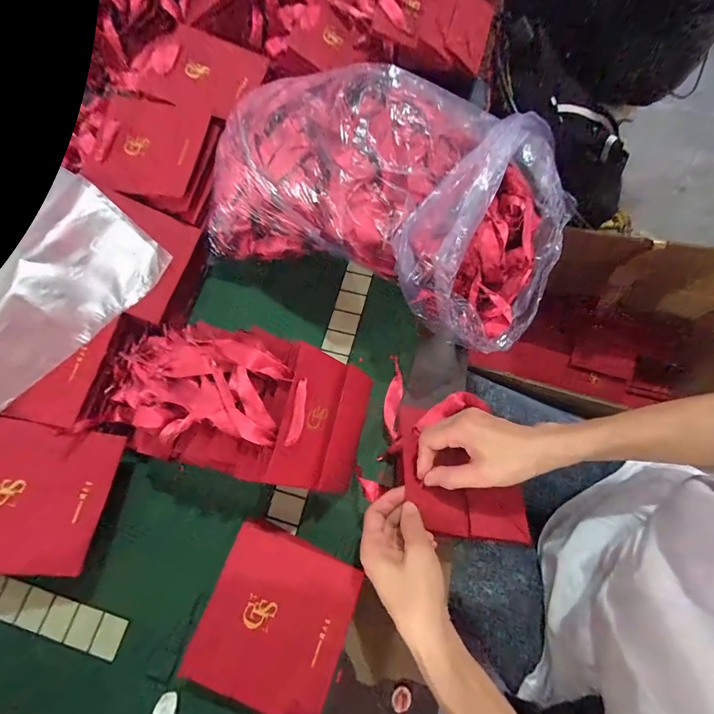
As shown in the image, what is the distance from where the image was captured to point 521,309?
497 millimetres

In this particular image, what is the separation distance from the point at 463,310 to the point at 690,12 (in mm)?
915

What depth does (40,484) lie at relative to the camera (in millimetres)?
361

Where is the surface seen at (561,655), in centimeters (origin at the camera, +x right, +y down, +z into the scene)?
(22.3, 32.7, 38.1)

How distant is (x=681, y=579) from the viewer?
269mm

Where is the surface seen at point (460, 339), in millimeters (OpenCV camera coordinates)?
(127, -21, 427)

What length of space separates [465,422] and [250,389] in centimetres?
20.8

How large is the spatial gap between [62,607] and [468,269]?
613mm

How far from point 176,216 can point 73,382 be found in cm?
23.6

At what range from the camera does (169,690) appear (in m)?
0.358

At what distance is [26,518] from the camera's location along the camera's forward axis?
35.0 centimetres

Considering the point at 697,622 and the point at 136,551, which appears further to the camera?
the point at 136,551

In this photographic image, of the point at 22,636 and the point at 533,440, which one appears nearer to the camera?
the point at 533,440

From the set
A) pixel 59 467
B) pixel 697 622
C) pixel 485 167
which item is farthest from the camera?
pixel 59 467

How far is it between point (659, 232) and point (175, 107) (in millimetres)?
1472

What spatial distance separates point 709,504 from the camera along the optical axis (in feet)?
0.910

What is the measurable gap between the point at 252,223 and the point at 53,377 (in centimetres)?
28.6

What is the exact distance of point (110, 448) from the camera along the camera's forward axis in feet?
1.302

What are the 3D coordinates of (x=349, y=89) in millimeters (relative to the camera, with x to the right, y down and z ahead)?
(-8, -271, 352)

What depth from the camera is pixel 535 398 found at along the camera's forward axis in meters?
0.546

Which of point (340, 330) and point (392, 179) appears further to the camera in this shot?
point (340, 330)

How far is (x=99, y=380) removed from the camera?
0.396 meters

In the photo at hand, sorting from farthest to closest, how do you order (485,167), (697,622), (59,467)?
1. (59,467)
2. (485,167)
3. (697,622)
